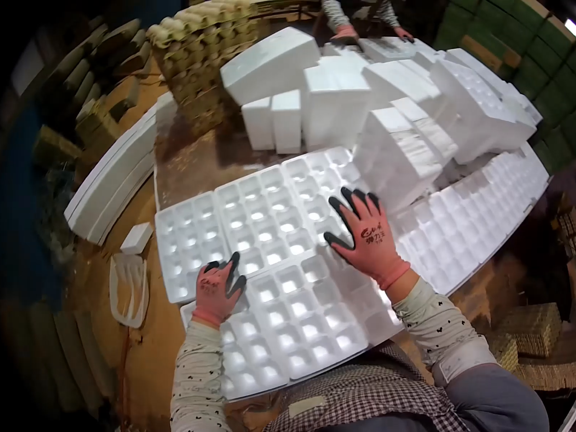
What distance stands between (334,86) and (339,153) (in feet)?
0.624

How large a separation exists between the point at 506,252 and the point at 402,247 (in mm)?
1988

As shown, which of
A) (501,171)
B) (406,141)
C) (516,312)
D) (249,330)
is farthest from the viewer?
(516,312)

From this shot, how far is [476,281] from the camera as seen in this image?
1.224 m

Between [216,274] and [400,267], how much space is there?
34.7 centimetres

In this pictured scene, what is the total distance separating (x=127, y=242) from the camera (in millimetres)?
1214

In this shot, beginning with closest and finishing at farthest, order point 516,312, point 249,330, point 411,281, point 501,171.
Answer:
point 411,281 < point 249,330 < point 501,171 < point 516,312

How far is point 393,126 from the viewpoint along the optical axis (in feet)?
1.236

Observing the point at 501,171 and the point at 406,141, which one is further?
the point at 501,171

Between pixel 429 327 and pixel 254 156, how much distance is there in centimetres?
62.3

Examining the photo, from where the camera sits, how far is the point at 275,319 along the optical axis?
49.7 cm

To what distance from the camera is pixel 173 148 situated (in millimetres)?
705

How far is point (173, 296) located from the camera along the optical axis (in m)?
0.451

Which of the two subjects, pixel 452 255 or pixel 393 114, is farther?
pixel 452 255

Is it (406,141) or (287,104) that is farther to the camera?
(287,104)

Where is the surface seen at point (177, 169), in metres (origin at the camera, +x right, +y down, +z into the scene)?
(-0.377, -0.157, 0.672)

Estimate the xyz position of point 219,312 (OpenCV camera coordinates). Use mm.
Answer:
(-140, 186, 393)

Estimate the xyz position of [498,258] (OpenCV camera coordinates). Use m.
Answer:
(1.872, 0.382, 1.283)

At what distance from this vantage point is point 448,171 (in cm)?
60.0

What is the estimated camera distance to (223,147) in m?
0.697

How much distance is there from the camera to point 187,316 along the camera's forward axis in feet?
1.418

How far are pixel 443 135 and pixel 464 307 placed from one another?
1.539 m

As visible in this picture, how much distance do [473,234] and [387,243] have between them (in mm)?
377
